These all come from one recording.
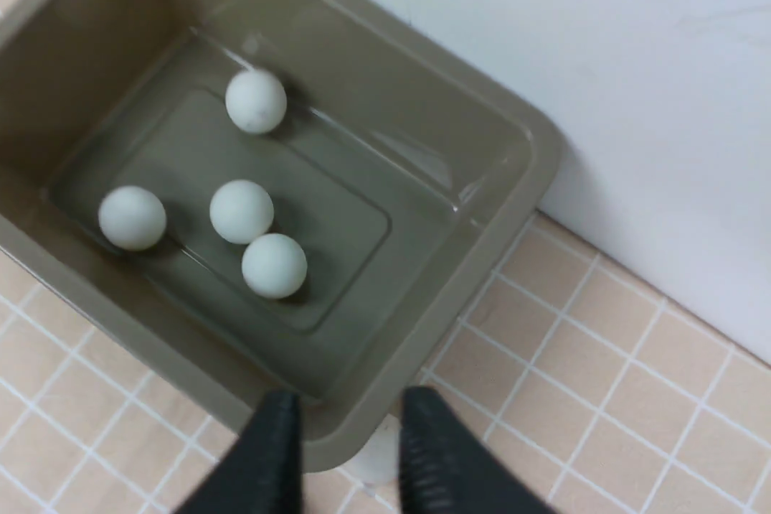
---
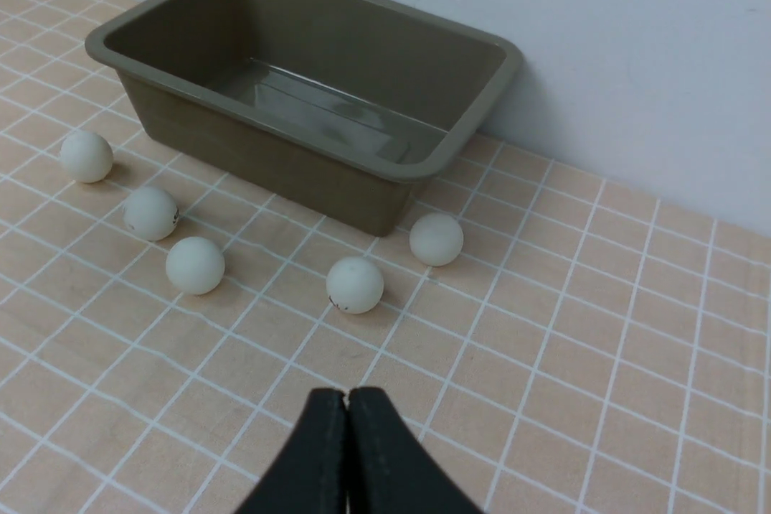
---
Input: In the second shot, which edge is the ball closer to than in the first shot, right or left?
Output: right
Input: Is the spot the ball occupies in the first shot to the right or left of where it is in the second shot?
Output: left
